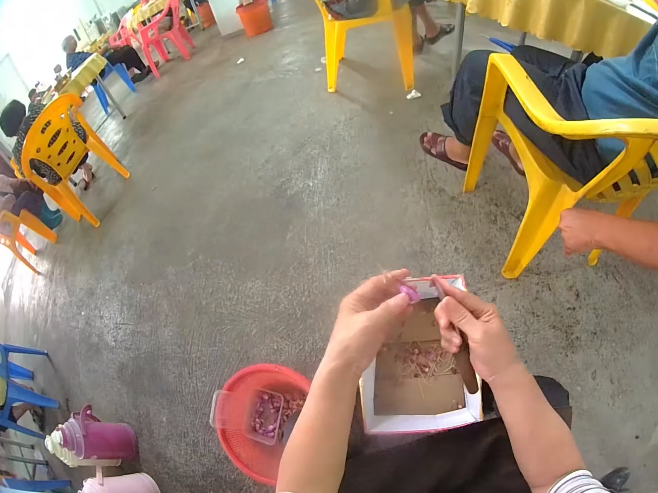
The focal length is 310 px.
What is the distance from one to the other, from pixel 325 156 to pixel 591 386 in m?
1.300

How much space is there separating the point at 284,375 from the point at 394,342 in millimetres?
328

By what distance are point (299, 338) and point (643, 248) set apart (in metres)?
0.896

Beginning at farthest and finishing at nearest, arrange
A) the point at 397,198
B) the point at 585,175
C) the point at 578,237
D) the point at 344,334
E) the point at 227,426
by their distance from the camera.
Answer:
1. the point at 397,198
2. the point at 227,426
3. the point at 585,175
4. the point at 578,237
5. the point at 344,334

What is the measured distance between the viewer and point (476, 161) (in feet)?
2.770

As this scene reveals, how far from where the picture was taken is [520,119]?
563 mm

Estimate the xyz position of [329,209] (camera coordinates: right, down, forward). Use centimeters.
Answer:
(0.0, -13.5, 109.8)

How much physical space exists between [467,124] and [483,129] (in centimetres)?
6.0

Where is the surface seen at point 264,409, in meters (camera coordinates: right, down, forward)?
(-0.219, 0.487, 0.821)

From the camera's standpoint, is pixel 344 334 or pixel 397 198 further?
pixel 397 198

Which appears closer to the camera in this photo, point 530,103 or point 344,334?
point 344,334

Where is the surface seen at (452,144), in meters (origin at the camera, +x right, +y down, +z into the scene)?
(0.446, -0.386, 1.017)

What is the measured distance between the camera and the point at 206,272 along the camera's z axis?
110.4cm

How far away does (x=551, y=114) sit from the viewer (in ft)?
1.223

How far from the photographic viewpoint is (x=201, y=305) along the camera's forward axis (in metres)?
1.050

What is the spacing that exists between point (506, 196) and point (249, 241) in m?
0.966

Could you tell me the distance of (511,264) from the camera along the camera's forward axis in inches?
30.74

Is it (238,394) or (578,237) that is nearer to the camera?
(578,237)

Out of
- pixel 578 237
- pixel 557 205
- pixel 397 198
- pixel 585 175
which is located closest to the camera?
pixel 578 237

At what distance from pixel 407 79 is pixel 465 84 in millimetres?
694

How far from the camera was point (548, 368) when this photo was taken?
668mm

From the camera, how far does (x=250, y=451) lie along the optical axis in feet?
2.436

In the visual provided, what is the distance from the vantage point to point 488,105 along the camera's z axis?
0.643 meters
